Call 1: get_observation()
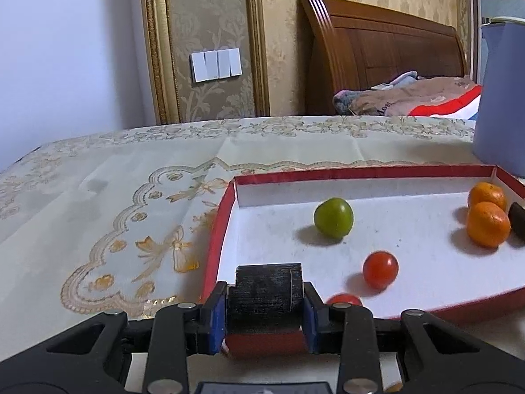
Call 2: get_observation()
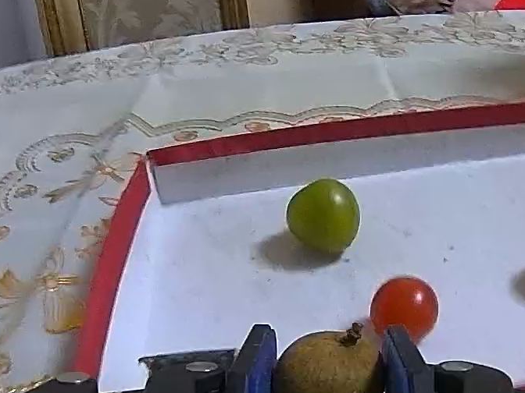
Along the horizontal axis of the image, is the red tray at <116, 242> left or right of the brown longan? Left.
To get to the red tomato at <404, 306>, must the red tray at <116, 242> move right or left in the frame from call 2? Right.
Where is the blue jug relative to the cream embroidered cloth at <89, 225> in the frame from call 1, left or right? Right.
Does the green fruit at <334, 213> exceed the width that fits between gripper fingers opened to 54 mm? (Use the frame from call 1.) No.
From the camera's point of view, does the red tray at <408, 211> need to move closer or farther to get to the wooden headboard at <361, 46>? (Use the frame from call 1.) Farther.
